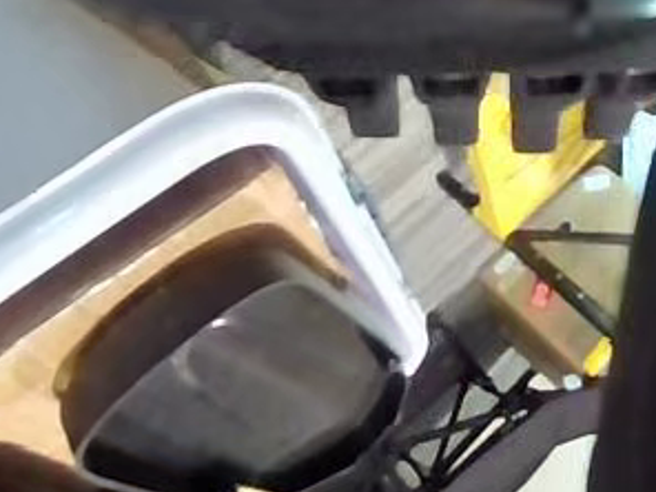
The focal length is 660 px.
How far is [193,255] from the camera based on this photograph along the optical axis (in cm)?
38.0

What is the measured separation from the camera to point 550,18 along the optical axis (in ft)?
0.162

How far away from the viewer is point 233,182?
380 millimetres

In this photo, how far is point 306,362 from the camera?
0.484m

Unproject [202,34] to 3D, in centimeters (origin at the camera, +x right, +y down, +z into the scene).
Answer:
(-1.1, -1.8, 6.1)

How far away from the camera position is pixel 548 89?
88mm

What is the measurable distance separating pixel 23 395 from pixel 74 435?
0.038 meters

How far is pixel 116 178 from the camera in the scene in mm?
347

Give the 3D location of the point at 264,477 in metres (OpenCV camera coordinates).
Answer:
(-0.044, 0.176, 0.543)

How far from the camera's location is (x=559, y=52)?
0.055m

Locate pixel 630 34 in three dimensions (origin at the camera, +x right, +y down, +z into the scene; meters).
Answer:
(0.025, -0.017, 0.050)

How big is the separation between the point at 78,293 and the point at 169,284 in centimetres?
4.1

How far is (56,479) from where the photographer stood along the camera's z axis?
42.6 cm

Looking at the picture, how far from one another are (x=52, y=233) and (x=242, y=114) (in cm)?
10.4

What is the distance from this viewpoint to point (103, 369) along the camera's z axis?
37.0 centimetres

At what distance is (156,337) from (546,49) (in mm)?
332
